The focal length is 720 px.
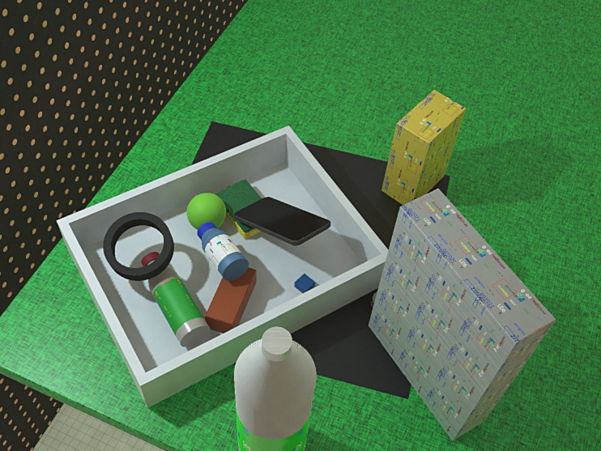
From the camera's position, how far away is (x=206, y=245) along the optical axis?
1.05 metres

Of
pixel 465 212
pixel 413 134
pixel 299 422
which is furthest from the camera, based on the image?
pixel 465 212

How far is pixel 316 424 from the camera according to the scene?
0.97 meters

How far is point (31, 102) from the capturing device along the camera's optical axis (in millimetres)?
1271

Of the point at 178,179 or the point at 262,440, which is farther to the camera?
the point at 178,179

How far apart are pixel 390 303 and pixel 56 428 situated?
3.914 ft

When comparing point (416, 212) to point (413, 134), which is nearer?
point (416, 212)

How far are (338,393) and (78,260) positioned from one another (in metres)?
0.41

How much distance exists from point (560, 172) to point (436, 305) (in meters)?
0.54

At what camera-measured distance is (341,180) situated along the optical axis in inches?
48.36

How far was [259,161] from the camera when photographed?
1200 millimetres

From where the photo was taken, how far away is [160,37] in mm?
1634

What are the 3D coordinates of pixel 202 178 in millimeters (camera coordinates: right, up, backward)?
(-157, 75, -1151)

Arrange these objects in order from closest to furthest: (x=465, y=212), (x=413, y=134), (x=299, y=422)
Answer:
(x=299, y=422)
(x=413, y=134)
(x=465, y=212)

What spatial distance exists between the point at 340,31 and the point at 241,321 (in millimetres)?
690

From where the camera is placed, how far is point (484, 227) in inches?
46.62

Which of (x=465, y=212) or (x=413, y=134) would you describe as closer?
(x=413, y=134)

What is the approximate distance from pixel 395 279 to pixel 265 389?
0.876ft

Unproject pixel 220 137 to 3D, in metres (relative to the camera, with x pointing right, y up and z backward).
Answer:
(-0.141, 0.156, -1.272)

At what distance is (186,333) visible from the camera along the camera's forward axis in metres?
0.99

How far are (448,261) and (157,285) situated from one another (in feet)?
1.47

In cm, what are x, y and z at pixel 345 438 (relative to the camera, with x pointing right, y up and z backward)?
(6.0, -28.7, -96.5)

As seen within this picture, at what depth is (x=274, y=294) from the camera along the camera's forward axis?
3.565 ft
